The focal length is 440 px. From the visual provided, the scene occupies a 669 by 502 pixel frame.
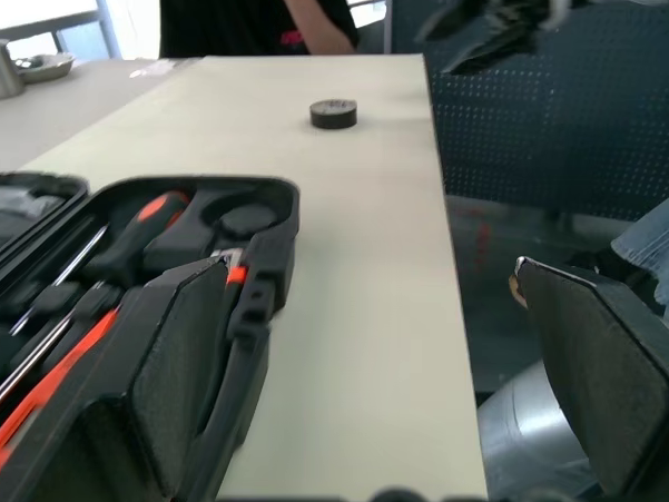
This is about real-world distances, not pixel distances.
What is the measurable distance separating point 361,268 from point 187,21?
0.907 meters

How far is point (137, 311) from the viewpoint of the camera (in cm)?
7.2

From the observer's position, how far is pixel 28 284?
0.216 m

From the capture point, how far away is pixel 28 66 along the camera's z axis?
679 mm

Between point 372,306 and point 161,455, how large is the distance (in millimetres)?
157

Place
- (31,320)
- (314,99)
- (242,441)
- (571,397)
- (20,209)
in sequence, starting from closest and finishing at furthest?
(571,397), (242,441), (31,320), (20,209), (314,99)

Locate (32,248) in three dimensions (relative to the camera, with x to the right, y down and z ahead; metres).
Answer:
(-0.159, -0.001, 0.231)

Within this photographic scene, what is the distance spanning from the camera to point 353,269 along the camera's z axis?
243 mm

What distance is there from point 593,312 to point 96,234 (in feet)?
0.877

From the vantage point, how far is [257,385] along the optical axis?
0.171 meters

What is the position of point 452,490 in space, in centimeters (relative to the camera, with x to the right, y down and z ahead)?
(3.8, 7.8, 14.1)

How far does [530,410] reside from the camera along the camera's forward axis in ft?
1.167

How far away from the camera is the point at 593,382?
2.93 inches

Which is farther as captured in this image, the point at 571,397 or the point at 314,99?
the point at 314,99

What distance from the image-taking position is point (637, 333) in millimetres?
66

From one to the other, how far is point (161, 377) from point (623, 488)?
0.073 metres

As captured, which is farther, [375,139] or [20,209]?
[375,139]

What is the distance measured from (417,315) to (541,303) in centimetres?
11.9

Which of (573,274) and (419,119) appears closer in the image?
(573,274)

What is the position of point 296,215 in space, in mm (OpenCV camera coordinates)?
(-22, -20, 252)

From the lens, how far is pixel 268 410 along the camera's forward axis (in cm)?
16.9

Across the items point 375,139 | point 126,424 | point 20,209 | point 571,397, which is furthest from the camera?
point 375,139

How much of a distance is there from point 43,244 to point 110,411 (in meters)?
0.219
